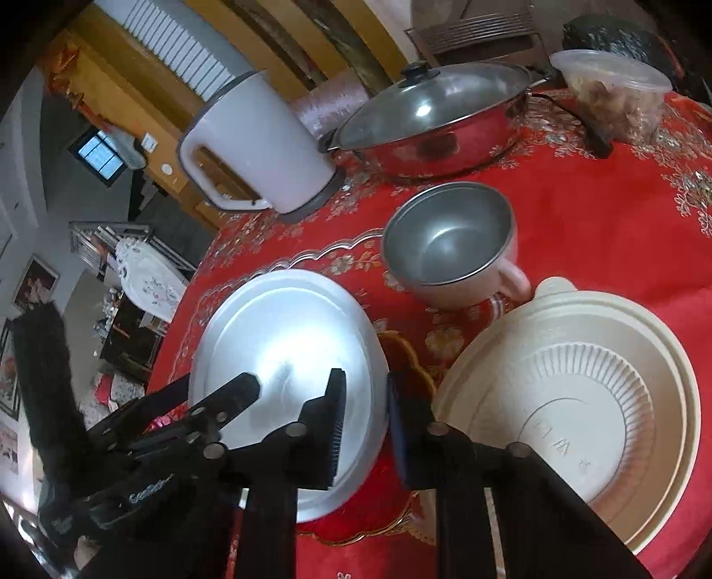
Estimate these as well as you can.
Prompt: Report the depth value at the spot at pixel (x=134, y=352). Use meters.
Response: Along the camera's viewing axis, the spot at pixel (x=134, y=352) is 2.426 metres out.

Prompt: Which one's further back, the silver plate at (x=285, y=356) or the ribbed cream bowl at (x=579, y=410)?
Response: Of the silver plate at (x=285, y=356) and the ribbed cream bowl at (x=579, y=410), the one sitting further away is the silver plate.

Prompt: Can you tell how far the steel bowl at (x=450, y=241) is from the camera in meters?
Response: Measured from the camera, the steel bowl at (x=450, y=241) is 0.219 metres away.

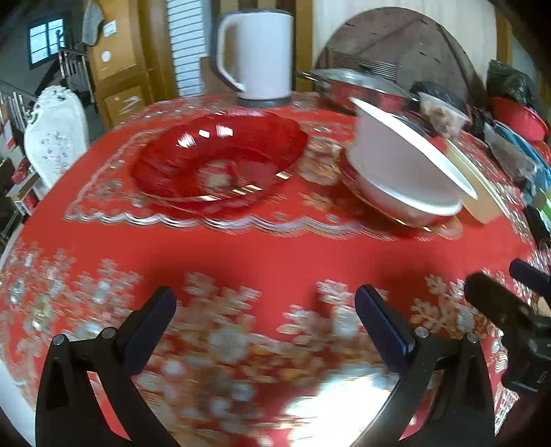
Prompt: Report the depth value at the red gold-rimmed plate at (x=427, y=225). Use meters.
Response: Along the camera's viewing axis, the red gold-rimmed plate at (x=427, y=225) is 0.155 metres out.

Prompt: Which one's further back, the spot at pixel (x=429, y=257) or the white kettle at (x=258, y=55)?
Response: Of the spot at pixel (x=429, y=257) and the white kettle at (x=258, y=55), the one sitting further away is the white kettle at (x=258, y=55).

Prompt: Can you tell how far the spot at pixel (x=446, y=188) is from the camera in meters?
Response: Measured from the camera, the spot at pixel (x=446, y=188) is 0.111 metres away.

